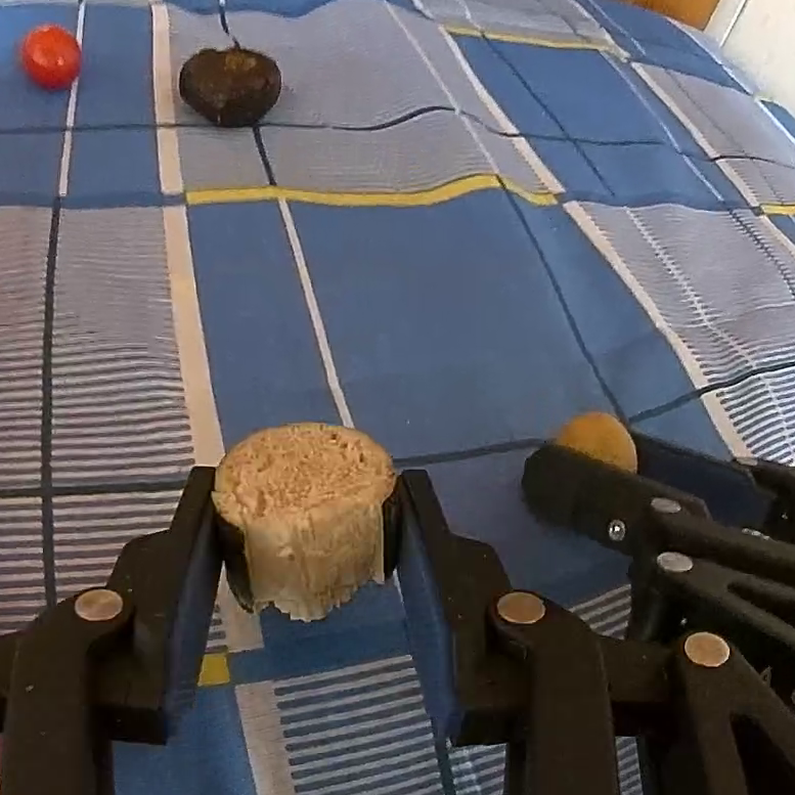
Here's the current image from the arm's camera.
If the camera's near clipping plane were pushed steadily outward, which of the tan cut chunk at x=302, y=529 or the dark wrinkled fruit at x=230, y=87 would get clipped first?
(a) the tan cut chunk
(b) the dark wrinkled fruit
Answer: a
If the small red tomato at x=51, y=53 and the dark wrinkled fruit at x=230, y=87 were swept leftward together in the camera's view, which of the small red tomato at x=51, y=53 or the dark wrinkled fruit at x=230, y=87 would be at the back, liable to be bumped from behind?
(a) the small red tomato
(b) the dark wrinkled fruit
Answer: b
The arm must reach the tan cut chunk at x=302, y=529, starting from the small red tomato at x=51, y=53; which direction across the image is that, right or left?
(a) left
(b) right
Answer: b
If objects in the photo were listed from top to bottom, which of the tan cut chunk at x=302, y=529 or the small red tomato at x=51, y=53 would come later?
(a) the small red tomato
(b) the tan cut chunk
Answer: b
